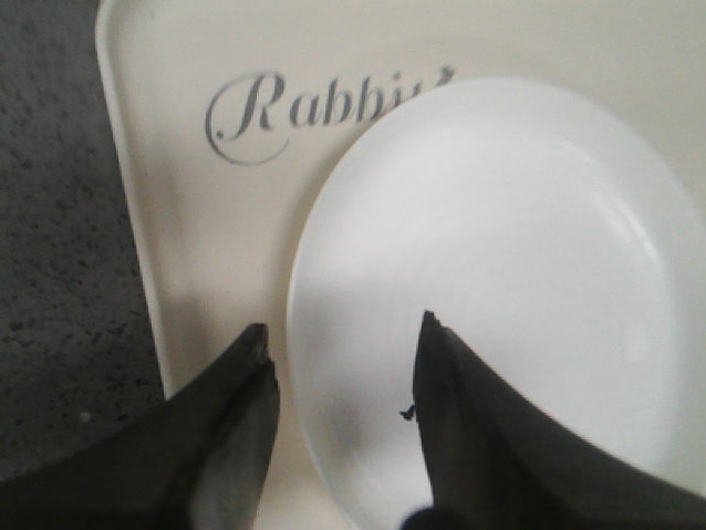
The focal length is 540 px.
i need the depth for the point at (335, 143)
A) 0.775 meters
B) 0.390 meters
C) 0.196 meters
C
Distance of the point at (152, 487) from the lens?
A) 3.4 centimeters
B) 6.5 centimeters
B
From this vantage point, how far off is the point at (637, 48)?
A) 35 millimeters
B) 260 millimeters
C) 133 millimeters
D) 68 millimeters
B
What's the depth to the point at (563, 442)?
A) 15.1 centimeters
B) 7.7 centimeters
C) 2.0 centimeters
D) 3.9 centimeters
B
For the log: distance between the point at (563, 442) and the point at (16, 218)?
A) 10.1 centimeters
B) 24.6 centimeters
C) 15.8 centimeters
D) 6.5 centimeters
C
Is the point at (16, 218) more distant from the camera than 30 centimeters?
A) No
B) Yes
A
